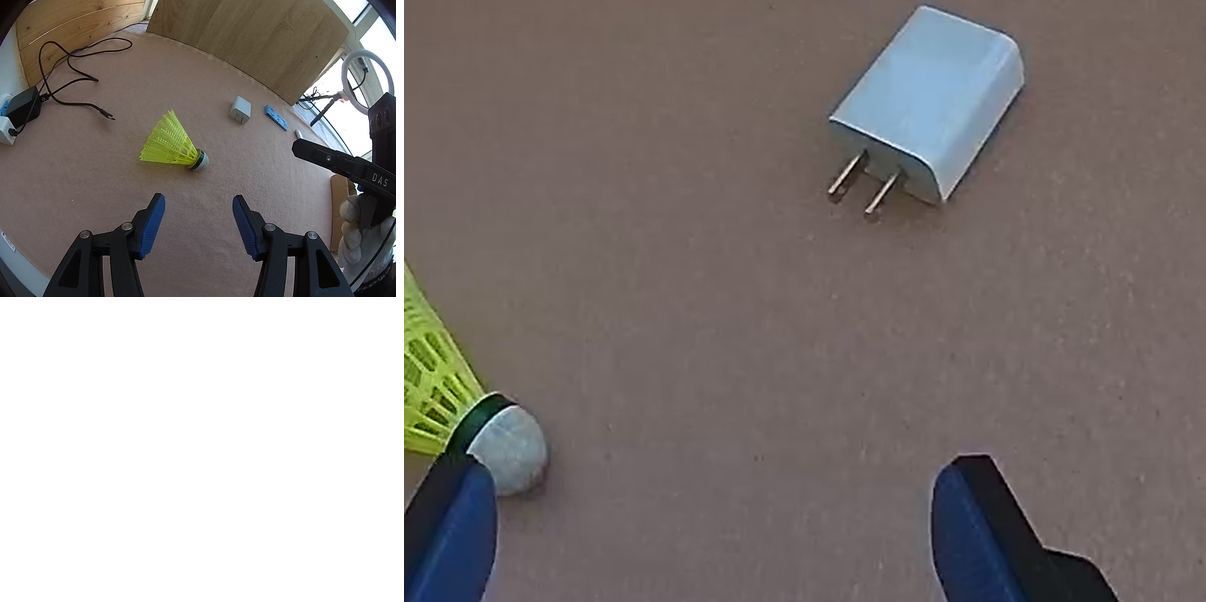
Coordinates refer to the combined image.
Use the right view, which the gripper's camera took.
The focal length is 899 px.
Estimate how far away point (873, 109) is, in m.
0.235
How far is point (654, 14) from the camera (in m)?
0.320
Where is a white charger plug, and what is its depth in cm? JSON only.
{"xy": [925, 119], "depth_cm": 22.7}
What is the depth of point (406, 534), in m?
0.095
